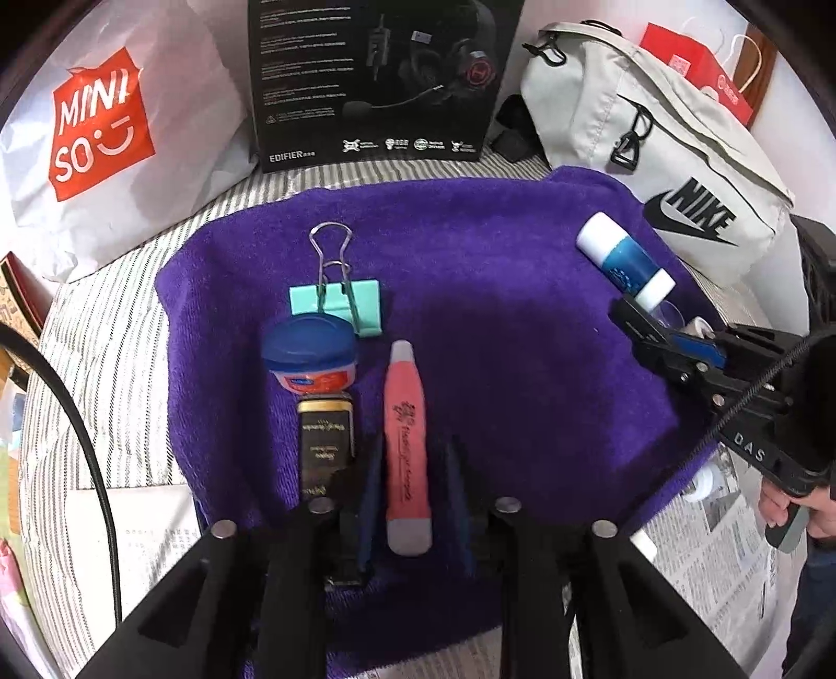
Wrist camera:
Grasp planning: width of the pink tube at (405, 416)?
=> 0.014 metres.
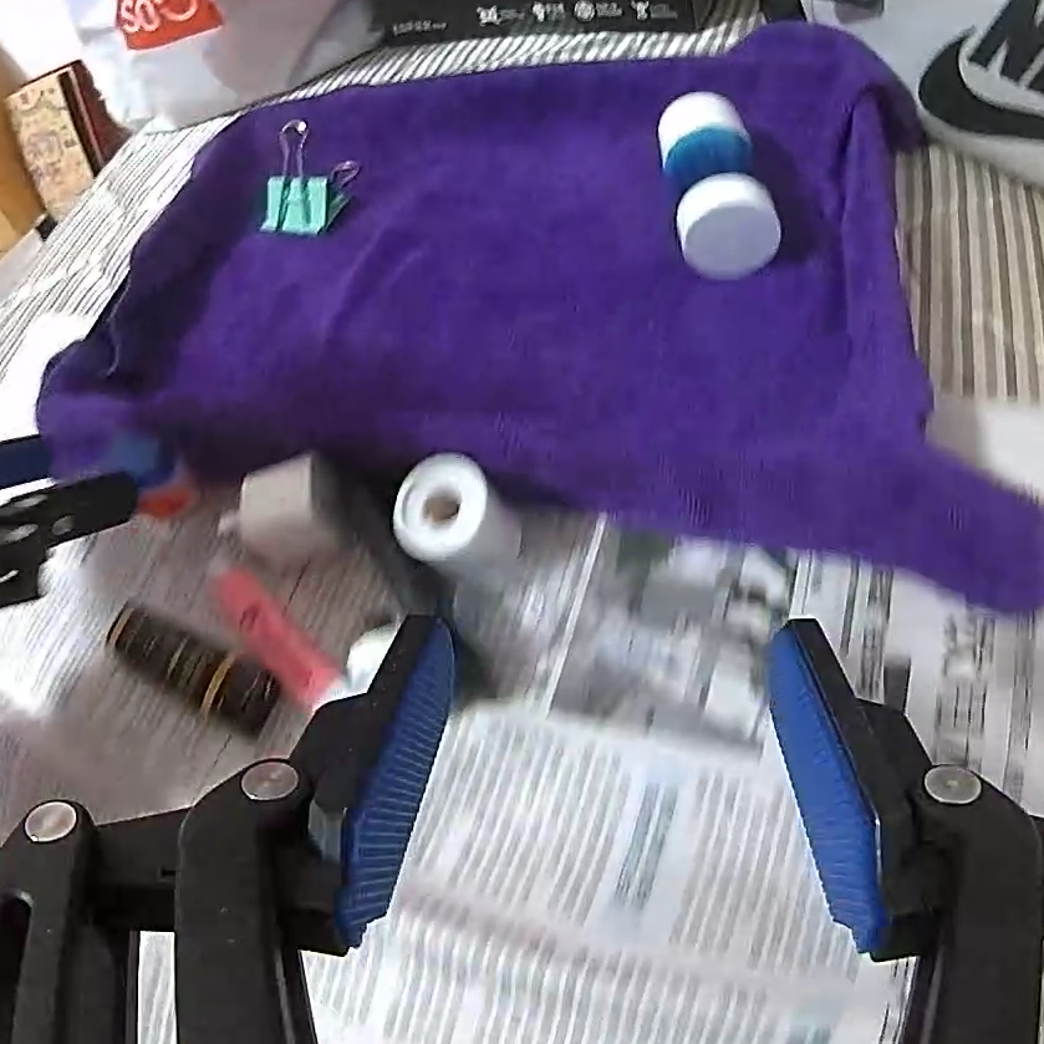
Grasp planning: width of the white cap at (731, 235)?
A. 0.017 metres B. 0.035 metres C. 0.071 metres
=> B
